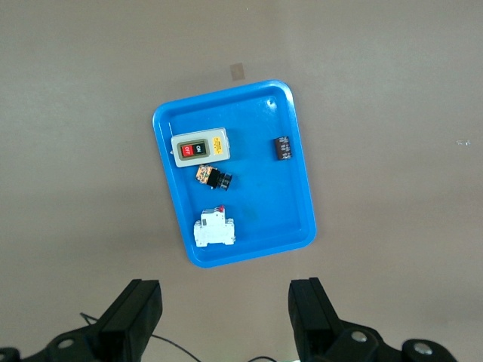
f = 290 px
1. The blue plastic tray at pixel x=297, y=219 or the white-grey switch box at pixel x=198, y=147: which one is nearer the camera?
The white-grey switch box
2. Looking at the blue plastic tray at pixel x=297, y=219, how wide is it?
Approximately 10.4 in
